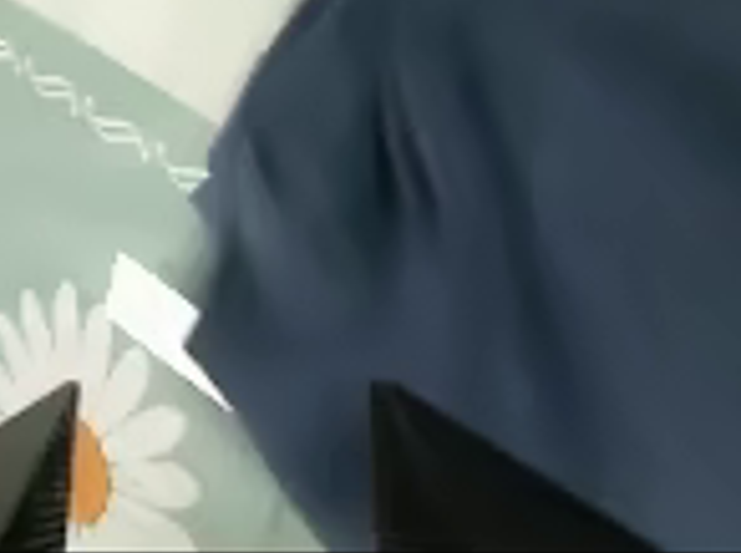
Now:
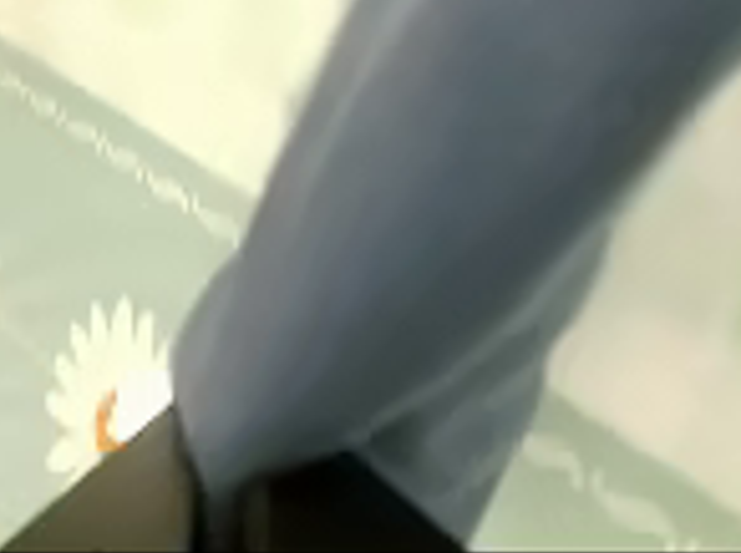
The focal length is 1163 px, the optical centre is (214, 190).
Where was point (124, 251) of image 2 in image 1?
[56, 222]
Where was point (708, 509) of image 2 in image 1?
out of view
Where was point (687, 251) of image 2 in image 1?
out of view
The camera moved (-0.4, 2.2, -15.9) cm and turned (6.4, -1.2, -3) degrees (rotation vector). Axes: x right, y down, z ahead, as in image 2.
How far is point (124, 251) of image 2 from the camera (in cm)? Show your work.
Match in image 1: (56, 222)
Lens distortion: small
Corrected for the turn = (56, 222) rotated by (-6.4, 1.2, 3) degrees = (75, 345)
Shift in y = 345 - 251 = 94 px
Pixels from centre = 345 - 190 = 155 px
Depth = (focal length * move down - pixels from centre * move ahead) / shift = (1163 * 2.2 - 155 * (-15.9)) / 94 = (2558.6 - (-2464.5)) / 94 = 5023.1 / 94 = 53.4 cm
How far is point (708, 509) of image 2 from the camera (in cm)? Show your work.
Match in image 1: out of view, so can't triangulate
Estimated depth ≈ 34.0 cm
